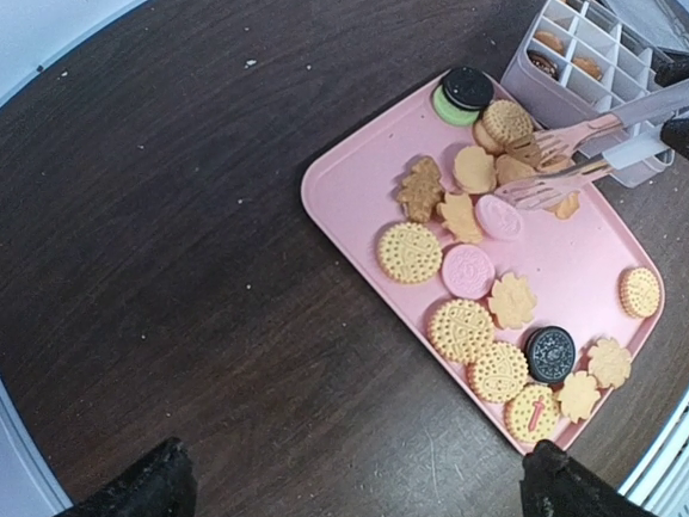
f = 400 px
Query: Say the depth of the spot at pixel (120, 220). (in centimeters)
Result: 29.9 centimeters.
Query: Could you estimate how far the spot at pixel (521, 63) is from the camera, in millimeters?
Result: 306 millimeters.
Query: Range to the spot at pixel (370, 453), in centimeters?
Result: 27.0 centimeters.
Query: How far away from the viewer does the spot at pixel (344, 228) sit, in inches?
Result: 12.0 inches.
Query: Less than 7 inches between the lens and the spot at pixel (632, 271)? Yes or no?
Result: No.
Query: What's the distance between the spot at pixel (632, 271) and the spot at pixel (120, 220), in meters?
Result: 0.451 meters.
